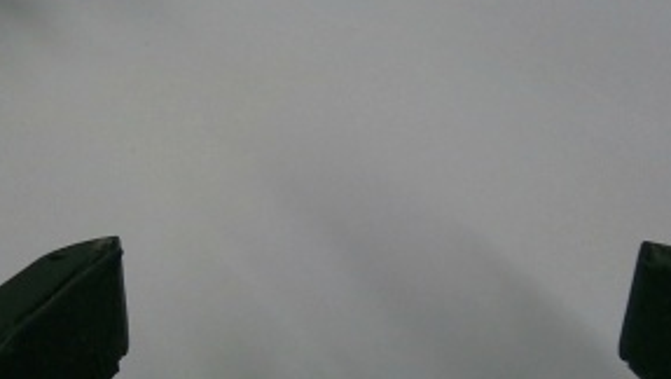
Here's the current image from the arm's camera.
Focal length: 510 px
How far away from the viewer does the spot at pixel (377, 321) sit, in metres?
Depth: 0.161 m.
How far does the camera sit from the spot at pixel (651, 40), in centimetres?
Roughly 25.5 cm.
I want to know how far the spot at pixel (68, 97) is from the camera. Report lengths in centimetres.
23.1 cm or so.
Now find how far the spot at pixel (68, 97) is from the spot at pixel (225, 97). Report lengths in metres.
About 0.072 m, straight-line.
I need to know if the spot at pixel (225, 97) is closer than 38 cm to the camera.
Yes
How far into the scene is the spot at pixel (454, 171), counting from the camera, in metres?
It's about 0.201 m away.
